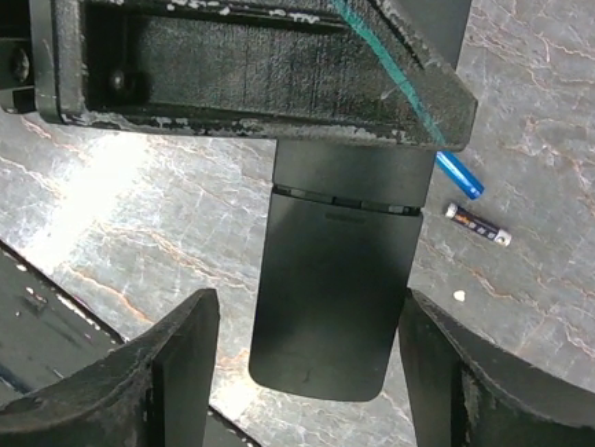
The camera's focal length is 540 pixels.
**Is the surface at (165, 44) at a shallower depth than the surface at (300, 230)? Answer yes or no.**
Yes

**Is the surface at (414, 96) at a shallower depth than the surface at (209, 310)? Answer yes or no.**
Yes

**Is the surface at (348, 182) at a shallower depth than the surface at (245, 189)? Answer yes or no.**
Yes

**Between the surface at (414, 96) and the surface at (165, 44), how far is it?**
Between the surface at (165, 44) and the surface at (414, 96), the distance is 2.1 inches.

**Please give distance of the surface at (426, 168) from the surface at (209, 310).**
A string stretched from the surface at (426, 168) to the surface at (209, 310) would measure 2.5 inches.

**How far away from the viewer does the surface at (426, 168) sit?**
The z-distance from the camera to the surface at (426, 168) is 5.0 inches.

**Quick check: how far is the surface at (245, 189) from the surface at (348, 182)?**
The Euclidean distance from the surface at (245, 189) to the surface at (348, 182) measures 7.5 inches.

